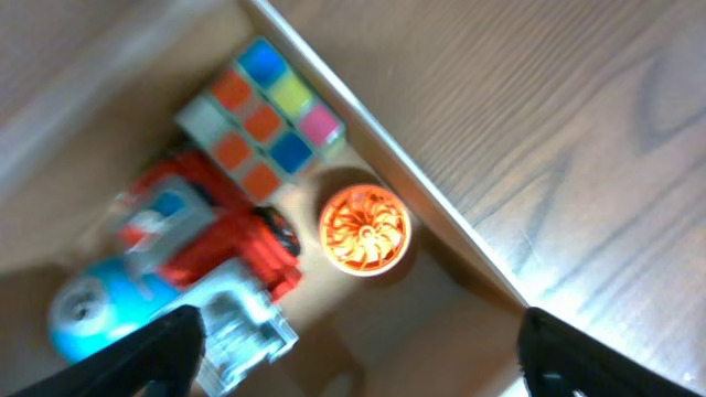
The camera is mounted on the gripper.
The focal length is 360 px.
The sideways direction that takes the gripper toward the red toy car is left.
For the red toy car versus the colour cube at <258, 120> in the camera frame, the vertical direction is down.
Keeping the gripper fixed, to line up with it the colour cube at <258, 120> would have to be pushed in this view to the right.
